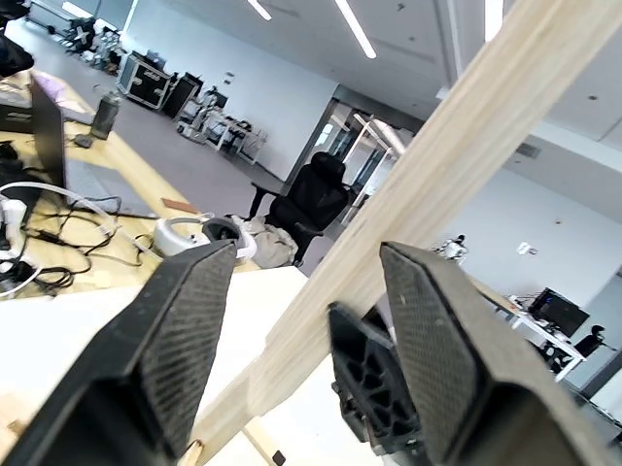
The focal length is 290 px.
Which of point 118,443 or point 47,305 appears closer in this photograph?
point 118,443

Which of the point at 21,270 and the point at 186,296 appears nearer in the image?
the point at 186,296

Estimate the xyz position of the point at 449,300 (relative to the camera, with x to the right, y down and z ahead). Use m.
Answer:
(0.029, 0.013, 0.061)

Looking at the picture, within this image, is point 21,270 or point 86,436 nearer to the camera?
point 86,436

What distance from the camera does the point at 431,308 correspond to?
0.064 m

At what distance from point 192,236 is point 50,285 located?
0.382 meters

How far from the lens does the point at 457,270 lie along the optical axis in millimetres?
71

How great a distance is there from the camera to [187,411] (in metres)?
0.068

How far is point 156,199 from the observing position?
1.062 m

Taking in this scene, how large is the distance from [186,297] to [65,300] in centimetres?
59.0

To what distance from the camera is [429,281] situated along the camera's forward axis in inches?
2.63

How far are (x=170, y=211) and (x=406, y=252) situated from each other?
1093 mm

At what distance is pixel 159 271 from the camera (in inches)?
2.73

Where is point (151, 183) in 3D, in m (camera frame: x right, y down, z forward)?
(-0.618, -0.220, 1.159)

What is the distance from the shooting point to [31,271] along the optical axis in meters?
0.484

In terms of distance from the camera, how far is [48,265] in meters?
0.556

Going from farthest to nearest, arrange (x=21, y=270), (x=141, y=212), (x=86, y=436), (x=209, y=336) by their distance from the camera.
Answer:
1. (x=141, y=212)
2. (x=21, y=270)
3. (x=209, y=336)
4. (x=86, y=436)

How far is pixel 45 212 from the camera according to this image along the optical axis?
0.675m

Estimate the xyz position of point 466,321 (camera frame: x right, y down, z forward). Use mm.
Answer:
(30, 16, 56)

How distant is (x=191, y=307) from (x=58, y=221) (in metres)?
0.814

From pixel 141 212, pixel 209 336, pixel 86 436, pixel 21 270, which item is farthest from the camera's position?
pixel 141 212
